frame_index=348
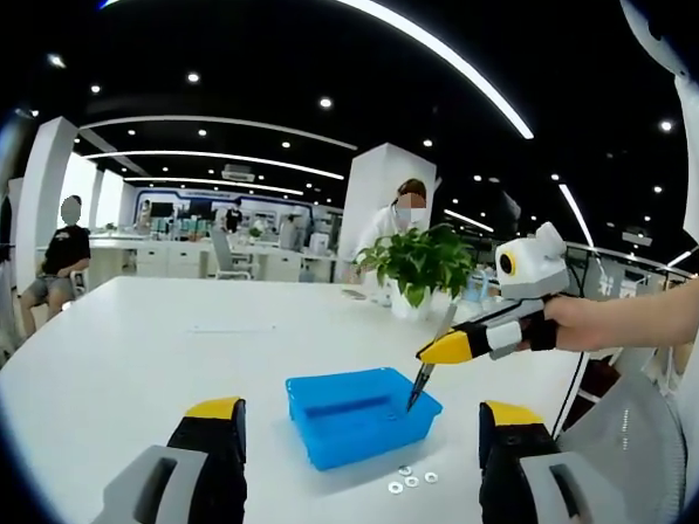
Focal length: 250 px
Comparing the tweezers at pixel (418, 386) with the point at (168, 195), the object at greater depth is the point at (168, 195).
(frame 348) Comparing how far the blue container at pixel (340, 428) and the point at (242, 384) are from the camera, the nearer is the blue container at pixel (340, 428).
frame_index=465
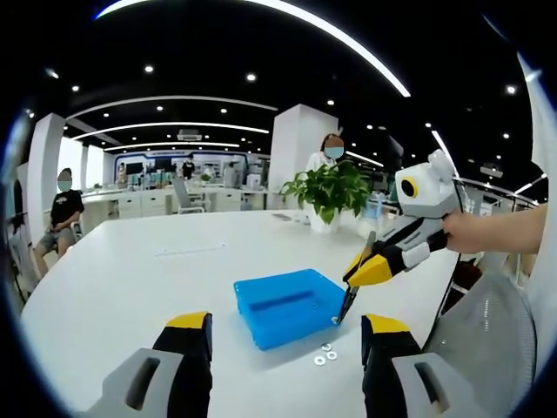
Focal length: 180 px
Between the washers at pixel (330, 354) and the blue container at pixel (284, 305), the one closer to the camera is the washers.
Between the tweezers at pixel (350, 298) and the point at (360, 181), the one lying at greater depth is the point at (360, 181).
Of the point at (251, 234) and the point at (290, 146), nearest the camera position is the point at (251, 234).
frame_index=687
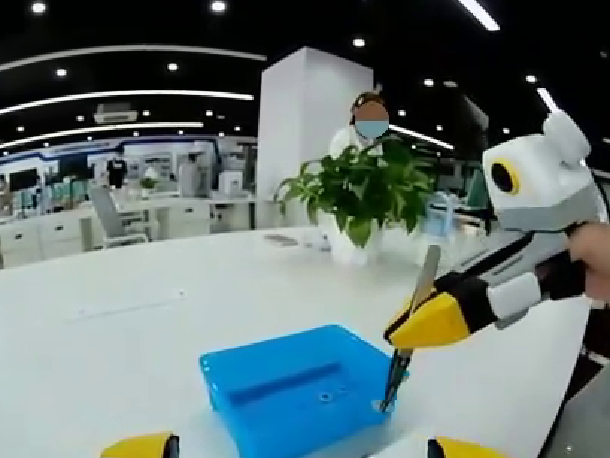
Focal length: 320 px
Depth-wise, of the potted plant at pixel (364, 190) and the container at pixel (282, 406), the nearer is the container.
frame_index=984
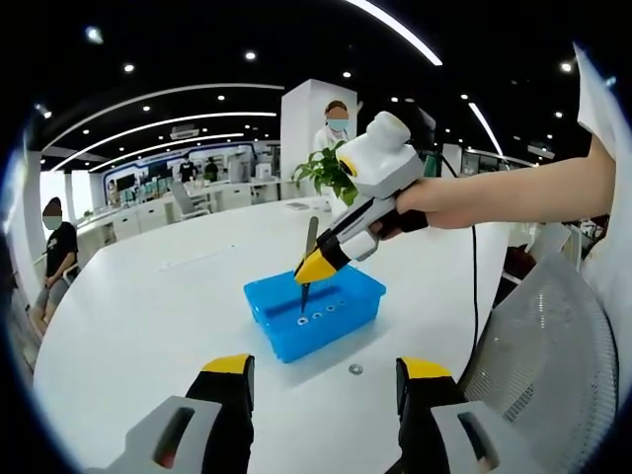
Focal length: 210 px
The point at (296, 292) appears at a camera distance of 330 mm.
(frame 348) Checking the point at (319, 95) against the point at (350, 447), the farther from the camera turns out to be the point at (319, 95).
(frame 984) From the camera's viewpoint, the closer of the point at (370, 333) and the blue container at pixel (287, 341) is the blue container at pixel (287, 341).
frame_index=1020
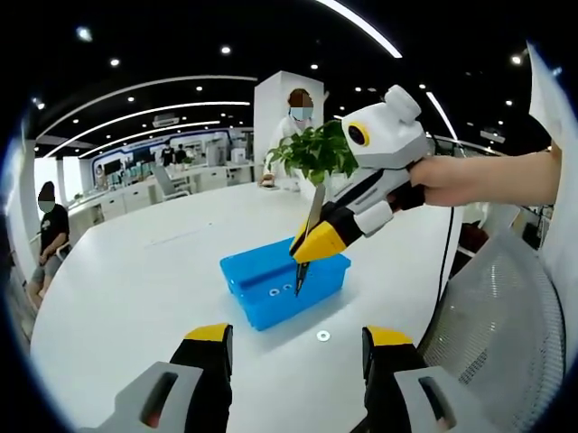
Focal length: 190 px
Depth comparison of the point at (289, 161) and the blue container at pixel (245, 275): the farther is the point at (289, 161).
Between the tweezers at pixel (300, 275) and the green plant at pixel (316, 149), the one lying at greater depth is the green plant.
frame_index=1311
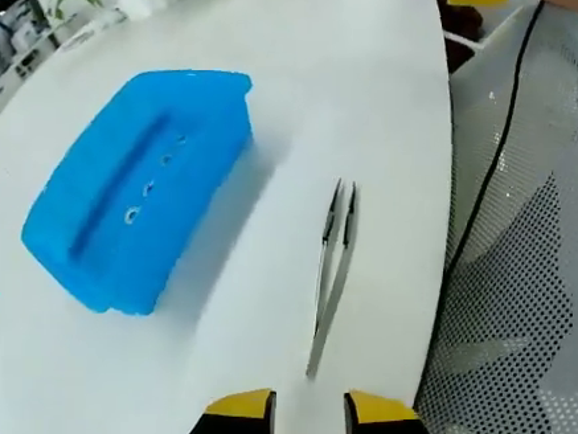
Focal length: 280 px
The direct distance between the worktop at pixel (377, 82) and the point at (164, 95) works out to 196 mm.
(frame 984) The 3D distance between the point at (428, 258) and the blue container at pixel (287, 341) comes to 427 mm.
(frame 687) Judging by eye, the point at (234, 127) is 5034 mm from the camera.
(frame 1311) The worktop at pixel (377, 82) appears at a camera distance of 242 mm.
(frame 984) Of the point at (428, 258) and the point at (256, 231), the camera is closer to the point at (428, 258).
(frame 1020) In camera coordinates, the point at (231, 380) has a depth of 154 mm.
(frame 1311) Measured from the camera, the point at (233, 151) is 195 mm away.
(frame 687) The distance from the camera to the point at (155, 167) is 4662 mm.
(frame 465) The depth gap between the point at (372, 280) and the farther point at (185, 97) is 2346 mm.
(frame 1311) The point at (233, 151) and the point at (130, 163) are 99 mm apart.
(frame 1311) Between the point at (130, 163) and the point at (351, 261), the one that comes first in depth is the point at (351, 261).
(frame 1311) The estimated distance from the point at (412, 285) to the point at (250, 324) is 98 mm.
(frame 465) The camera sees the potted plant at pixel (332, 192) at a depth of 714 mm.
